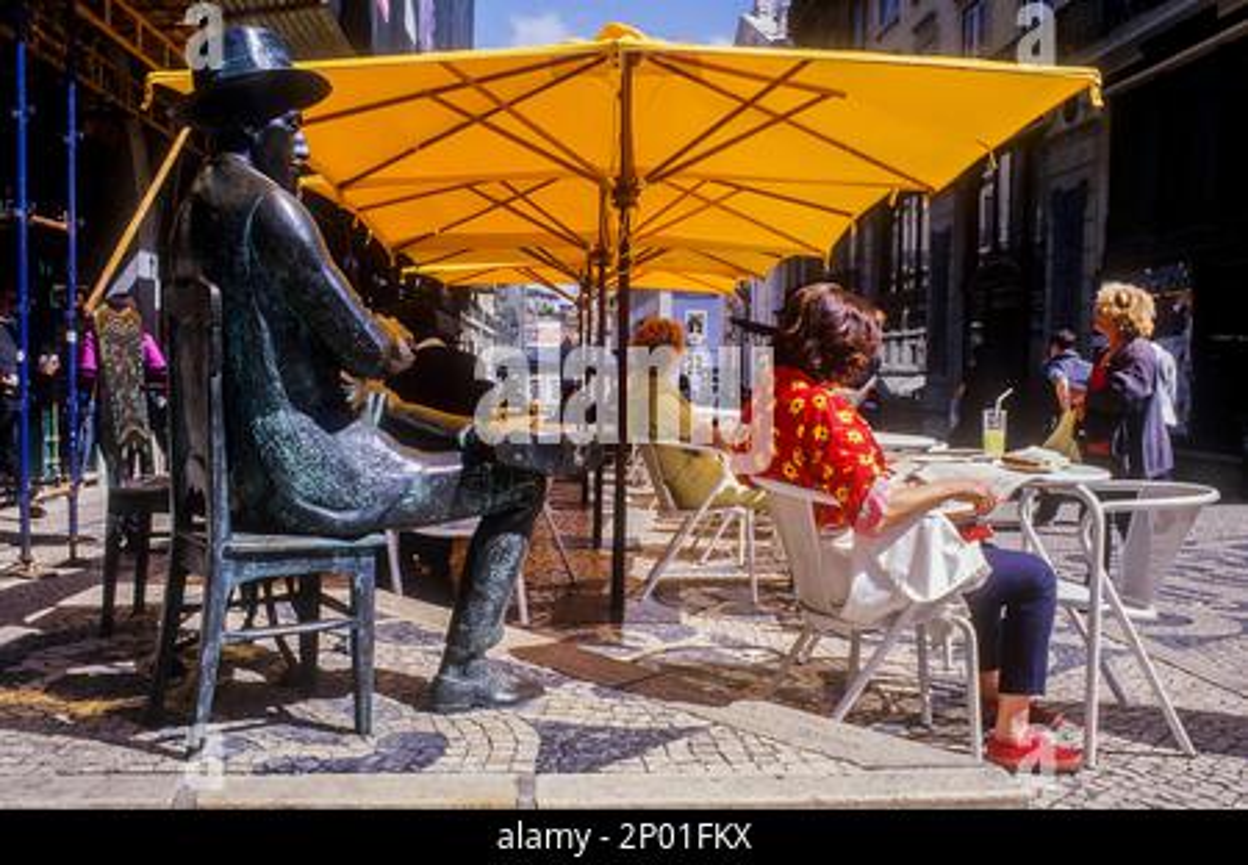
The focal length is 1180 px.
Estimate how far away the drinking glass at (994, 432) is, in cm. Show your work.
Endpoints: (995, 407), (993, 458)
Real size ≈ 21.9 cm
Size in the image = √((995 - 993)² + (458 - 407)²) = 51 px
Distance = focal length × real size / size in the image = 1180 × 21.9 / 51 = 506.7 cm
